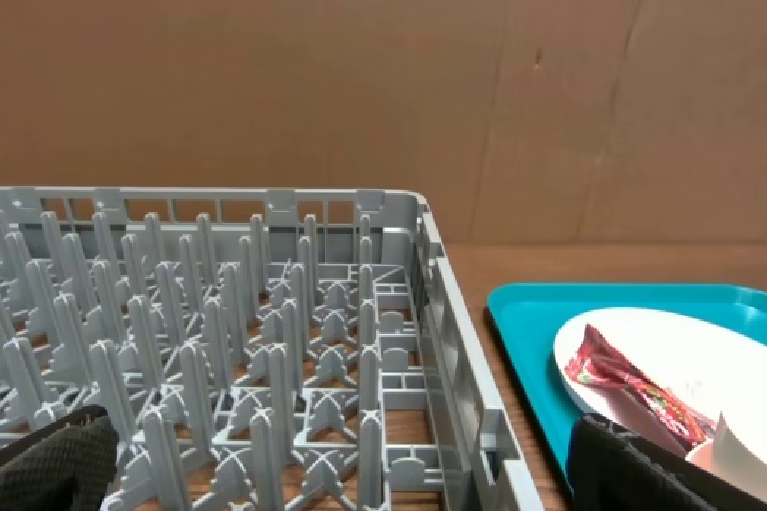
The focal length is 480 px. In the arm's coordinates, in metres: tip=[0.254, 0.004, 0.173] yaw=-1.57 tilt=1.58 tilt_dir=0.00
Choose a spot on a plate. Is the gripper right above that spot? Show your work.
Plate: pixel (722, 344)
Where the gripper would land: below the picture
Gap right in the picture ≈ 0.321 m
Gap up in the picture ≈ 0.257 m
Picture right, in the arm's axes = (cos(yaw), sin(yaw)) = (cos(-1.57), sin(-1.57)) = (0.001, -1.000)
Picture up, in the arm's axes = (-sin(yaw), cos(yaw)) = (1.000, 0.001)
Move = gap right · picture right + gap up · picture up = 0.321 · (0.001, -1.000) + 0.257 · (1.000, 0.001) = (0.257, -0.321) m
Target = tip + move = (0.254, 0.004) + (0.257, -0.321) = (0.511, -0.317) m
Distance to move = √(0.257² + (-0.321)²) = 0.411 m
Lined up (within 0.02 m)? 0.411 ≥ 0.02, so no
